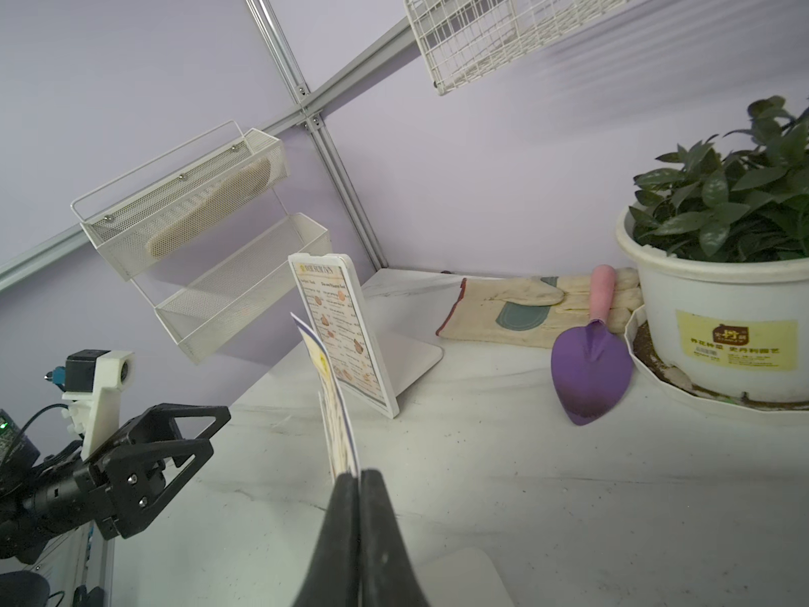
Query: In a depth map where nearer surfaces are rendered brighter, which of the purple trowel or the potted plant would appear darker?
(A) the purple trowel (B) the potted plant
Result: (A)
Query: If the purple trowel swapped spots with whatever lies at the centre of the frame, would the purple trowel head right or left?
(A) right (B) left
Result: (B)
